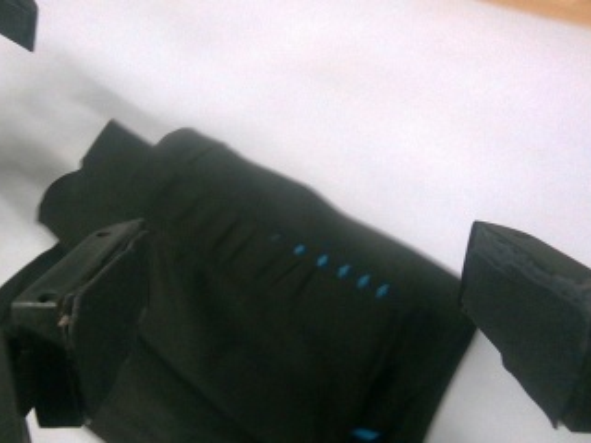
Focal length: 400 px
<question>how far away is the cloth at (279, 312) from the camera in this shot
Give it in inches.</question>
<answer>7.4 inches</answer>
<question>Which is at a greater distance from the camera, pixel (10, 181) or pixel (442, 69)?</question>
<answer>pixel (442, 69)</answer>
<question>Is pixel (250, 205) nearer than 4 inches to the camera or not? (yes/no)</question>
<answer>no</answer>
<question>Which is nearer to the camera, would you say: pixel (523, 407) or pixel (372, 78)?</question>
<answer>pixel (523, 407)</answer>
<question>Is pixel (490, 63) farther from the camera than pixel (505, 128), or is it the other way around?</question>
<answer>pixel (490, 63)</answer>
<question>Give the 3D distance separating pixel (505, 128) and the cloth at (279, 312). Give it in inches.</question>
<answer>7.1 inches</answer>
